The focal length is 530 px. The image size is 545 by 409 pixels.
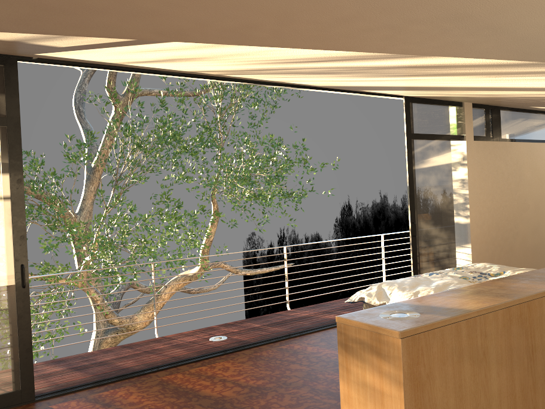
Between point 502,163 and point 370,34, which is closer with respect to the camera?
point 370,34

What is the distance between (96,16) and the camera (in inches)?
98.2

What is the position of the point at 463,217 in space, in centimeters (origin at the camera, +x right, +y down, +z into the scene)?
(246, 17, 668)

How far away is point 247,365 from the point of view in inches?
175

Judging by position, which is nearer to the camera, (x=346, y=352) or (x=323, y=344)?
(x=346, y=352)

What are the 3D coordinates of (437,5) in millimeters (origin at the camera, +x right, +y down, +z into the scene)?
(687, -825, 2146)

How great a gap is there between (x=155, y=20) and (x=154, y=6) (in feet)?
0.54

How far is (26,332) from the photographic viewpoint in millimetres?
3917

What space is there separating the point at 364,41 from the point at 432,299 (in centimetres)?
133

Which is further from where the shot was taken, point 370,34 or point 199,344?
point 199,344

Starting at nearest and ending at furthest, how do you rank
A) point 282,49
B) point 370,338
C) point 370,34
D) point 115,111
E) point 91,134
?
point 370,338 < point 370,34 < point 282,49 < point 91,134 < point 115,111

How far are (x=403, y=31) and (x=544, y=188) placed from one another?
630cm

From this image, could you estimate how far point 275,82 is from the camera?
5.07 metres

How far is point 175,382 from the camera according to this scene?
416 cm

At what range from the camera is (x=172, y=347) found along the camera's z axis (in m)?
5.09

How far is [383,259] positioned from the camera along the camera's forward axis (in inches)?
289

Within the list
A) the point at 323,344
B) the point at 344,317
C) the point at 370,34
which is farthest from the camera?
the point at 323,344

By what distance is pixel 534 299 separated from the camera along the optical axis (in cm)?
202

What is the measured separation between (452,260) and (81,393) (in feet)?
14.8

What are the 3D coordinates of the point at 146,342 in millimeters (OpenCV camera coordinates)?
(-1234, 1360, 5317)

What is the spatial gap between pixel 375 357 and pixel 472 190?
5555 millimetres

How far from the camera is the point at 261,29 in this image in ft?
8.30

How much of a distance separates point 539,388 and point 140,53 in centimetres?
285
